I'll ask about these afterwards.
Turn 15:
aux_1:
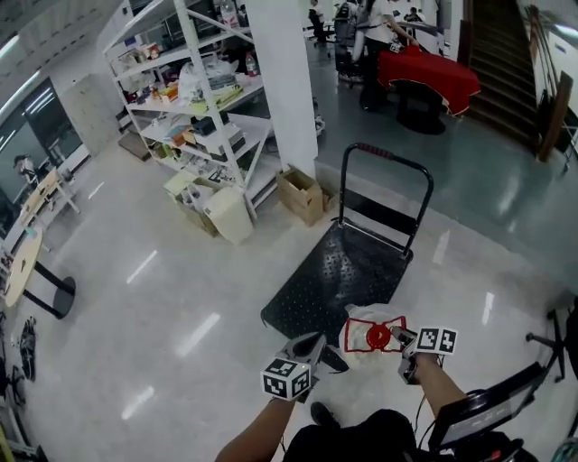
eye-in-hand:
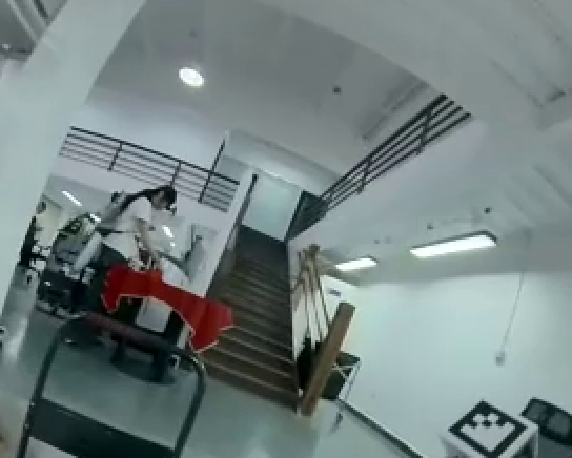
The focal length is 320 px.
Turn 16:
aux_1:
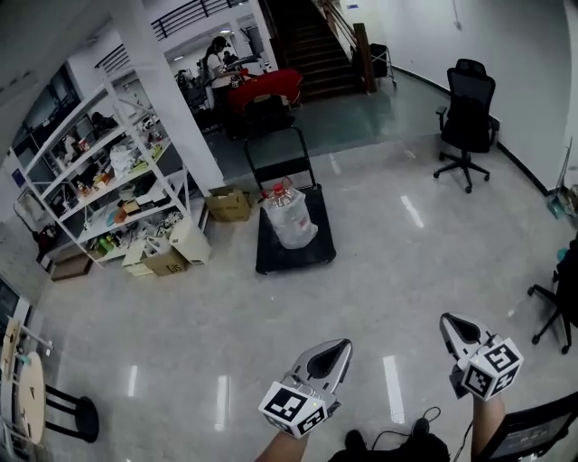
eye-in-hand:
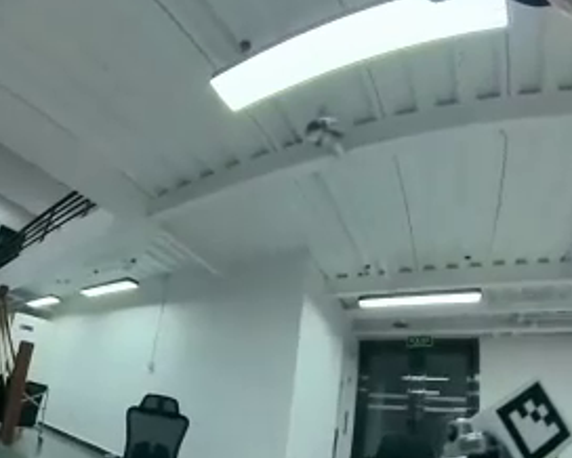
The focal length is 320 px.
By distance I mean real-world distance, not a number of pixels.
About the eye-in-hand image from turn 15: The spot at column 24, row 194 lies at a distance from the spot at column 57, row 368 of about 1.15 meters.
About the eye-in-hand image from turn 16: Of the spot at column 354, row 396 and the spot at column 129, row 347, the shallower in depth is the spot at column 129, row 347.
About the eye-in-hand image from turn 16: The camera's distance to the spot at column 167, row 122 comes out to 2.10 meters.
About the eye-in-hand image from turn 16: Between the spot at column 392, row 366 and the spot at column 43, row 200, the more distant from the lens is the spot at column 43, row 200.
